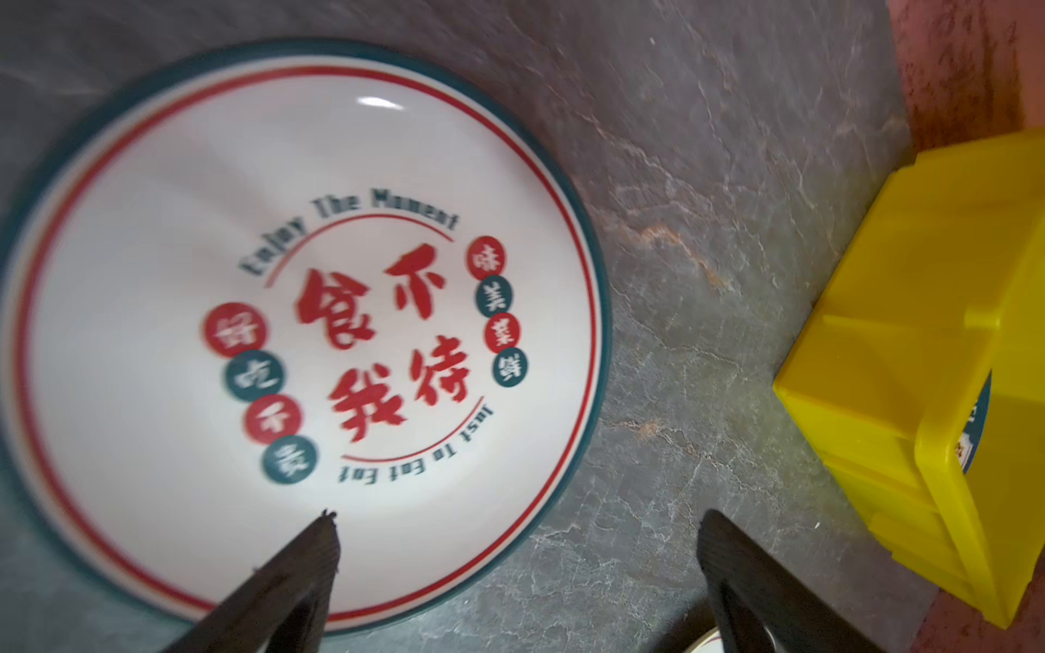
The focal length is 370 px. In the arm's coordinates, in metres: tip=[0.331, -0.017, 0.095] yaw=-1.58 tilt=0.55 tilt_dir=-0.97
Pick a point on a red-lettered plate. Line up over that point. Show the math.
Red-lettered plate: pixel (306, 316)
Going straight down, the gripper lands at: (437, 414)
Error right in the picture: about -0.049 m
Error up in the picture: about 0.046 m
Picture right, in the arm's axes = (cos(yaw), sin(yaw)) = (cos(-1.58), sin(-1.58)) = (-0.009, -1.000)
Picture up, in the arm's axes = (-sin(yaw), cos(yaw)) = (1.000, -0.009)
Move = error right * picture right + error up * picture up = -0.049 * (-0.009, -1.000) + 0.046 * (1.000, -0.009) = (0.046, 0.049) m
New position = tip + move = (0.331, -0.017) + (0.046, 0.049) = (0.377, 0.032) m
Distance to move = sqrt(0.046^2 + 0.049^2) = 0.067 m
Already lined up (within 0.02 m)? 0.067 >= 0.02, so no
